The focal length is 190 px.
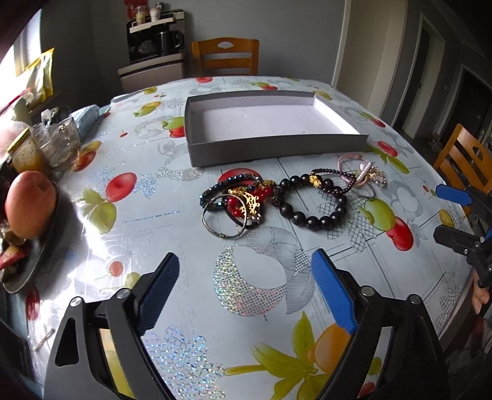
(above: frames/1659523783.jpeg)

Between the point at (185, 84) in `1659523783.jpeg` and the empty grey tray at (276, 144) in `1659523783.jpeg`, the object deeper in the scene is the point at (185, 84) in `1659523783.jpeg`.
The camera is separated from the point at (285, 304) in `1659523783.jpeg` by 14 cm.
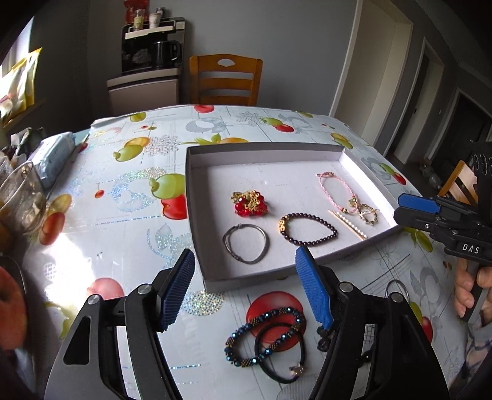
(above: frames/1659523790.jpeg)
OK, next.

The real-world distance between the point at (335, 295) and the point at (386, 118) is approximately 254 cm.
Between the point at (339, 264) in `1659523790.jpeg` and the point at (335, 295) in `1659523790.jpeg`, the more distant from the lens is the point at (339, 264) in `1659523790.jpeg`.
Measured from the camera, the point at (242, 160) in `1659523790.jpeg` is 29 cm away.
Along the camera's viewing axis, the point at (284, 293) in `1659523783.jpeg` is 15 cm out.
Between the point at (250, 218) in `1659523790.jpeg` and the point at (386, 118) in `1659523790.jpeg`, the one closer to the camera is the point at (250, 218) in `1659523790.jpeg`.
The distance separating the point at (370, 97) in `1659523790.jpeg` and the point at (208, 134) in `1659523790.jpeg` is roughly 228 cm.
